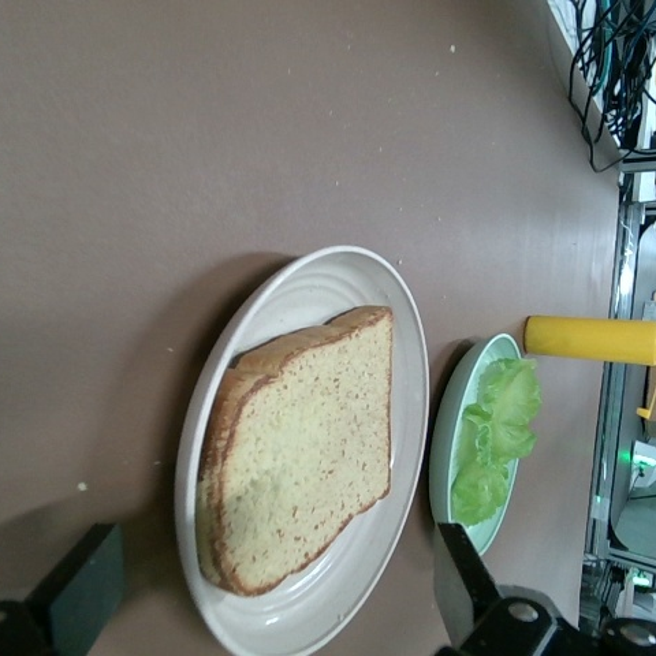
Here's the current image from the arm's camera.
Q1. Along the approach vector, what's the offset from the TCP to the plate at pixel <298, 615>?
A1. Depth-wise, along the approach, the plate at pixel <298, 615> lies in front of the fingers by 10.3 cm.

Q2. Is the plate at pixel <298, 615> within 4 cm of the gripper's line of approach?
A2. Nope

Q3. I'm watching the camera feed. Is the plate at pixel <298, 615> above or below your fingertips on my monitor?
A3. In the picture, the plate at pixel <298, 615> is below the fingertips.

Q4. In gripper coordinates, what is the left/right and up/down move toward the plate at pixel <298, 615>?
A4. To line the gripper up with the plate at pixel <298, 615> in its own frame, it should move 0.2 cm right and 9.4 cm down.

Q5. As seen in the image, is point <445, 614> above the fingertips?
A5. Nope.

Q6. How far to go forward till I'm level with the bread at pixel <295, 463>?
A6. The axial distance from the jaws to the bread at pixel <295, 463> is 7.2 cm.

